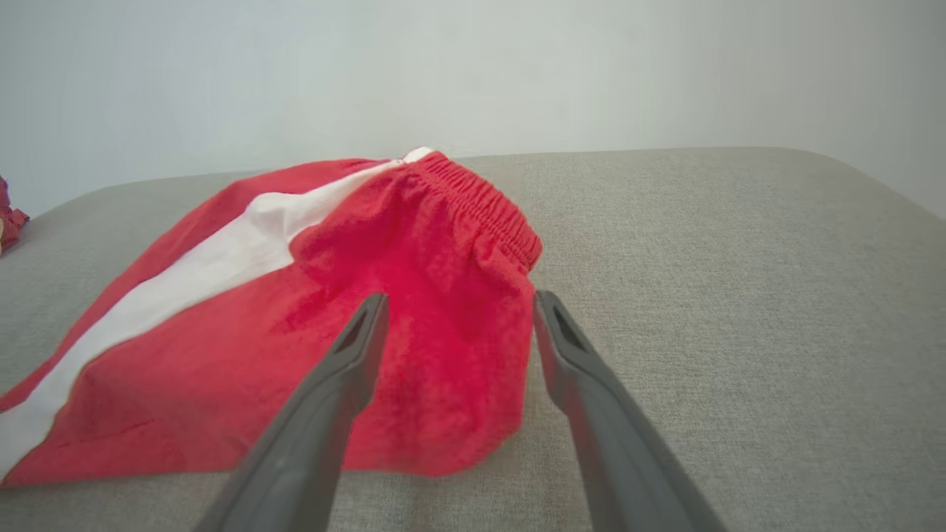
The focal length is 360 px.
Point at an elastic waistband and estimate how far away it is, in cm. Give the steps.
Location: (458, 183)
Edges: (426, 154), (540, 254)
Span in pixels = sqrt((540 - 426)^2 + (254 - 154)^2) = 152 px
Real span: about 6.6 cm
Depth = focal length * real span / span in pixels = 360 * 6.6 / 152 = 15.6 cm
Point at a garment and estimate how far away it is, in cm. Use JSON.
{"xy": [162, 386], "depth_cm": 15.0}
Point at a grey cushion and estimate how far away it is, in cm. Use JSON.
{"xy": [740, 267], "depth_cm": 22.9}
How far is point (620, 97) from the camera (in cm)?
52.7
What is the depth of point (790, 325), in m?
0.191
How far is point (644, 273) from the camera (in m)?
0.230
